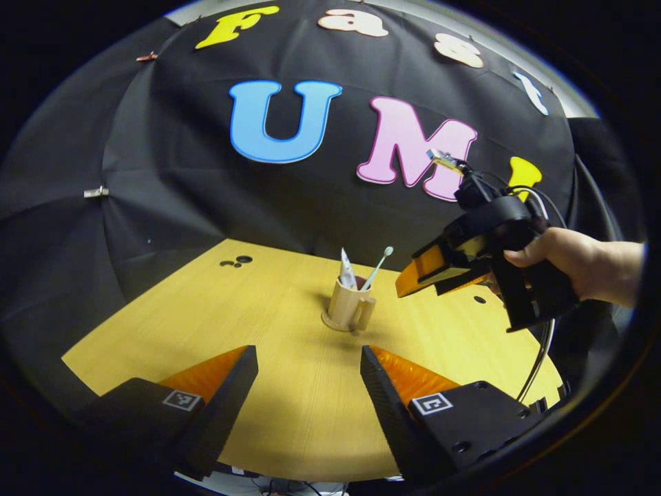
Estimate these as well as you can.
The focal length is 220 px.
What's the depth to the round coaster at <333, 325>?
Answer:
43.9 cm.
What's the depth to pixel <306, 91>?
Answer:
47.4 cm.
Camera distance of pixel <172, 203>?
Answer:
Its depth is about 59.5 cm.
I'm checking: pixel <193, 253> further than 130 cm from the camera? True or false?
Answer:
false
